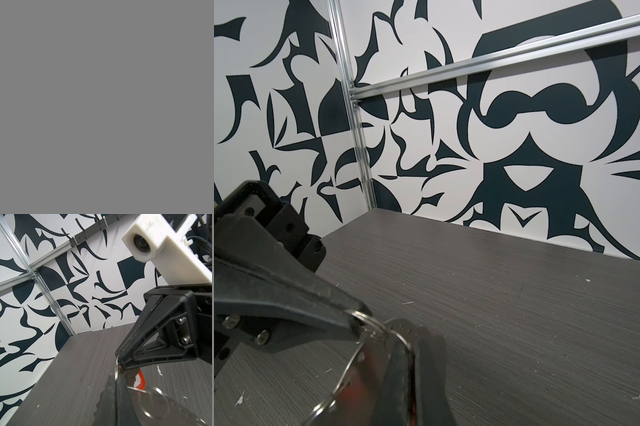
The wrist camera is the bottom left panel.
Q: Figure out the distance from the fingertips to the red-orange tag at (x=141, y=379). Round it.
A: 2 in.
